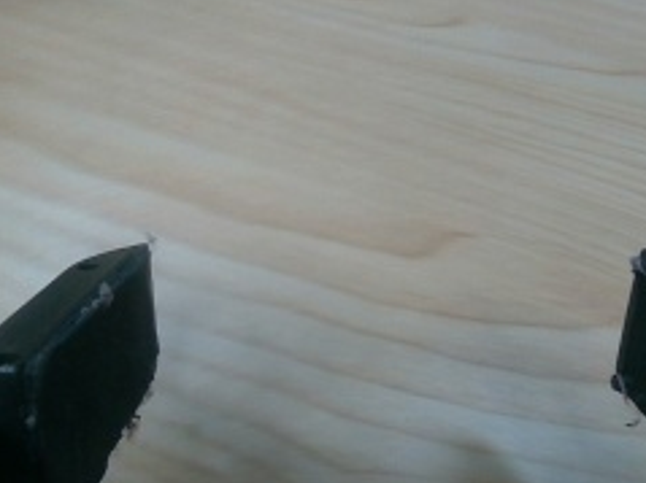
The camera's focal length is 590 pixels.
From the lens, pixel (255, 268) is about 13.6 centimeters away.
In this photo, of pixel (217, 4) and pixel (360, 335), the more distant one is pixel (217, 4).
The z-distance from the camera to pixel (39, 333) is 6.8 centimeters.
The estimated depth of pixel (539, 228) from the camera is 15.5 centimeters.
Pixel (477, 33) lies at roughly 20.7 centimeters from the camera.
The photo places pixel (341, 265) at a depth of 13.9 centimeters.
